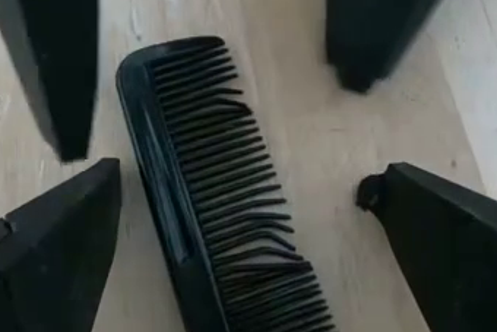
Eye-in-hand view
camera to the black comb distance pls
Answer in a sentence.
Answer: Looking through the camera, the black comb is about 10.8 cm away.
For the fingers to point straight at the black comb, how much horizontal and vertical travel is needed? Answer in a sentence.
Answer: Centering the claw on the black comb means moving it 0.8 cm to the left and 0.4 cm down.
